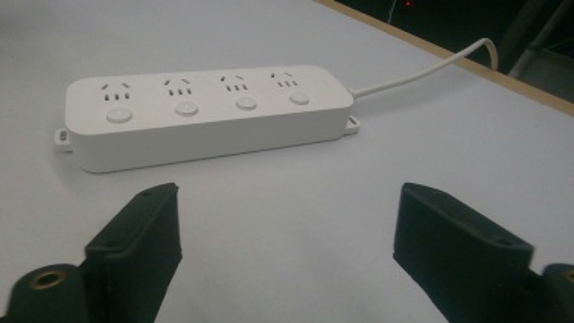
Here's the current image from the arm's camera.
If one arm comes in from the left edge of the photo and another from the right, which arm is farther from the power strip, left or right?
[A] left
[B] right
B
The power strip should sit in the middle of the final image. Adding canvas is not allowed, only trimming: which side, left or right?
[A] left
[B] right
B
